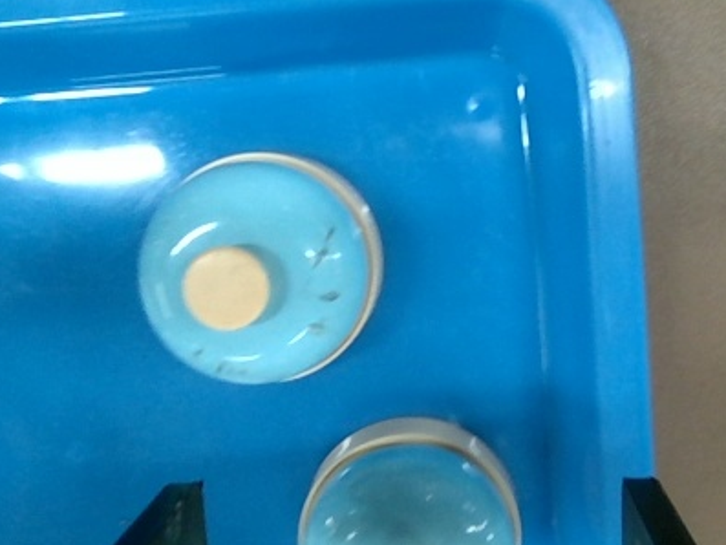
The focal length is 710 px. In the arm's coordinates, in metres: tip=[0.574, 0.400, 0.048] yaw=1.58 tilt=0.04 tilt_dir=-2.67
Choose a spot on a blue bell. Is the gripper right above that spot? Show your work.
Blue bell: at (408, 540)
Spot straight below the gripper: (421, 438)
Error right in the picture: about -0.002 m
Error up in the picture: about -0.020 m
Picture right, in the arm's axes = (cos(yaw), sin(yaw)) = (cos(1.58), sin(1.58)) = (-0.009, 1.000)
Picture up, in the arm's axes = (-sin(yaw), cos(yaw)) = (-1.000, -0.009)
Move = error right * picture right + error up * picture up = -0.002 * (-0.009, 1.000) + (-0.020) * (-1.000, -0.009) = (0.020, -0.002) m
New position = tip + move = (0.574, 0.400) + (0.020, -0.002) = (0.594, 0.398) m
Length of the move = sqrt(0.020^2 + (-0.002)^2) = 0.02010 m
Lined up (within 0.02 m)? 0.02010 >= 0.02, so no
